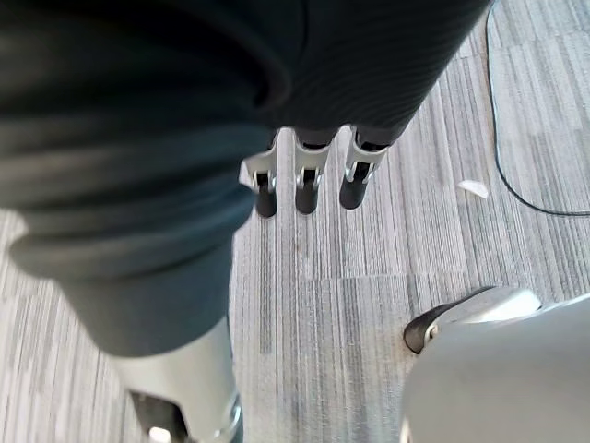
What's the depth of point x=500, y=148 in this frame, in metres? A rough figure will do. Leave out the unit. 0.54
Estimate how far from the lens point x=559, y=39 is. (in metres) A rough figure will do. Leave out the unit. 0.54
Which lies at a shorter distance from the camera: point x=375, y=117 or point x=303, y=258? point x=375, y=117
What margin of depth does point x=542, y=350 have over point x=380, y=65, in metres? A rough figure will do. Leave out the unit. 0.10
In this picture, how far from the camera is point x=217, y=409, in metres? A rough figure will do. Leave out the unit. 0.07
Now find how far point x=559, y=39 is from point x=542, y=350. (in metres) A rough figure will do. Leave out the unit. 0.72
